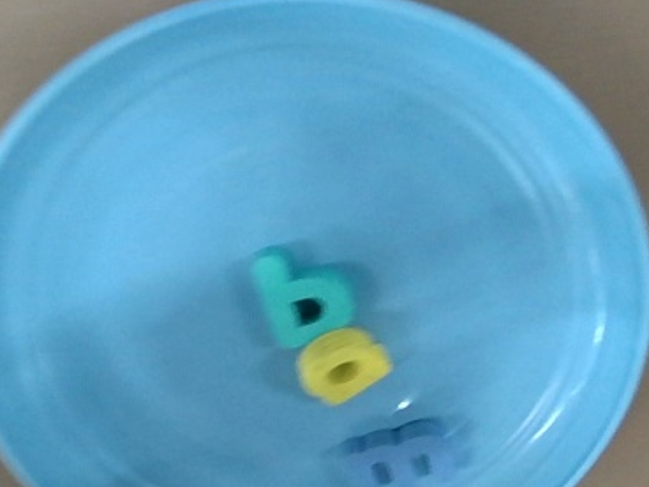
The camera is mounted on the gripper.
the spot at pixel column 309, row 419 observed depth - 9 inches.
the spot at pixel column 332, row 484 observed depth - 9 inches.
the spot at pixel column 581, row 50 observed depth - 7 inches.
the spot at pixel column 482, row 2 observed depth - 7 inches.
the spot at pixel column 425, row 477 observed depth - 9 inches.
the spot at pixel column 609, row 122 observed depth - 8 inches.
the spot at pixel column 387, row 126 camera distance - 7 inches.
